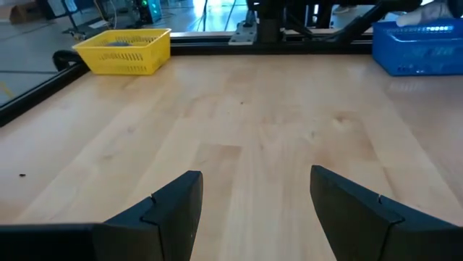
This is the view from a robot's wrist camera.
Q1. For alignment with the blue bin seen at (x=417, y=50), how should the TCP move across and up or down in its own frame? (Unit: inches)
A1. 9.8 inches to the right; 2.1 inches up

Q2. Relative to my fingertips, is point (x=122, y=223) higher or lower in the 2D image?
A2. lower

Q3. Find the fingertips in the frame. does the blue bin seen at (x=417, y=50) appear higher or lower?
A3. higher

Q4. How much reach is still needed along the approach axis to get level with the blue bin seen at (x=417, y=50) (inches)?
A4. ~10.0 inches

